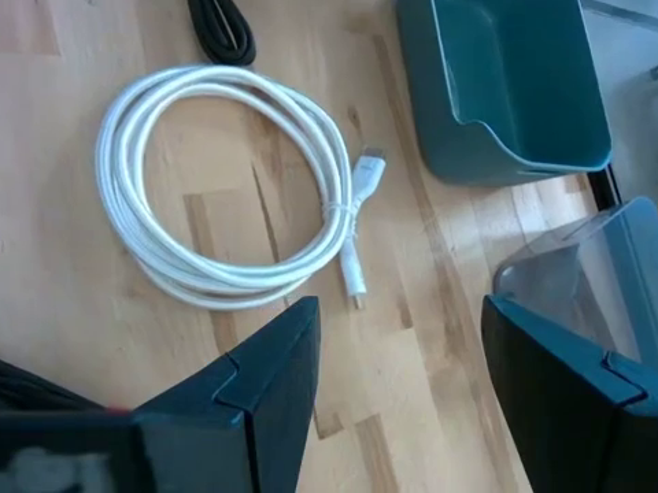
[request] Straight-line distance, gripper fingertips to the white plug at 369,165?
[reply] 8.0 inches
